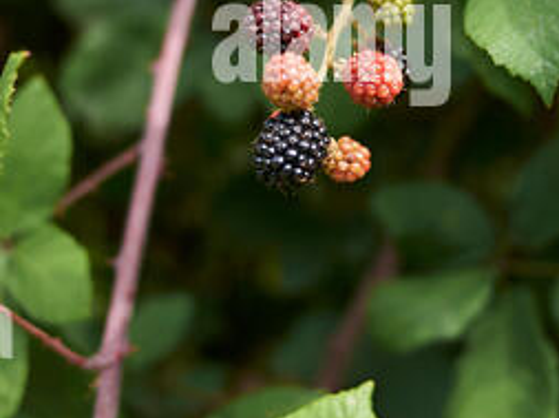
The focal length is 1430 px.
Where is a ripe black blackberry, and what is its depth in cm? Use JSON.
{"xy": [290, 149], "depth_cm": 31.5}
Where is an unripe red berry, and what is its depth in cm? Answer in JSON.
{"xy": [279, 25], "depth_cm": 32.4}
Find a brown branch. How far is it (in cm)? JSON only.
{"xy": [166, 100], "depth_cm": 39.8}
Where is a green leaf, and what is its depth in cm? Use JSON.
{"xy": [509, 383], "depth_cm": 43.3}
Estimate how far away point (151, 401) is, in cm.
50.5
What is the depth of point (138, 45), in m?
0.536
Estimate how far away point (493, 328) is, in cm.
45.0
